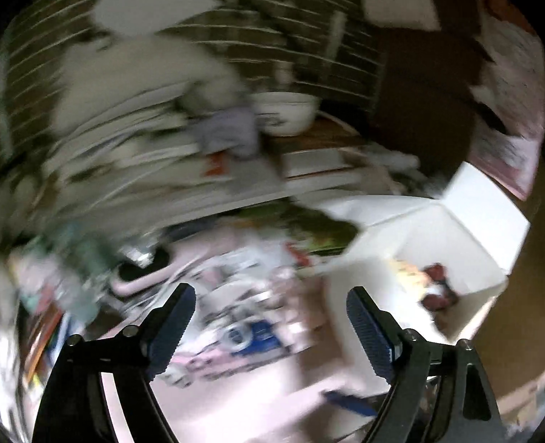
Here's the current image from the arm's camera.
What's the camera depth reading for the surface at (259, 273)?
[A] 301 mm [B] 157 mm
A

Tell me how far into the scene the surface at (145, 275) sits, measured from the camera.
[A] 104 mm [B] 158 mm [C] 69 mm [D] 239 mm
D

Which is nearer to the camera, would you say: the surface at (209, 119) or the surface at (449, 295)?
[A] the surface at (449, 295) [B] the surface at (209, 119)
A

